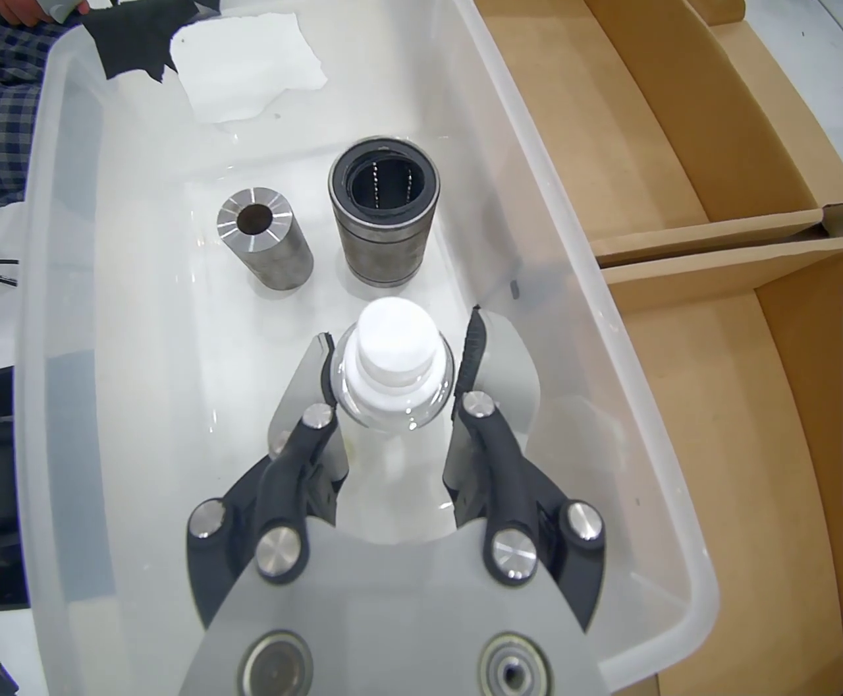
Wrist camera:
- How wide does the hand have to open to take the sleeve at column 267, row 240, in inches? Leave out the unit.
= 1.4
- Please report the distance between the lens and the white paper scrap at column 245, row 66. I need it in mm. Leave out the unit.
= 161
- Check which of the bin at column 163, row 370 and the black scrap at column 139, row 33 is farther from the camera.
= bin
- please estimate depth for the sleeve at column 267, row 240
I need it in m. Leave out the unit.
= 0.155
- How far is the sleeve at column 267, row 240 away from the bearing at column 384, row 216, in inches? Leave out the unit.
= 2.4
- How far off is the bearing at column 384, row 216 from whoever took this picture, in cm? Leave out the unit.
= 13.9
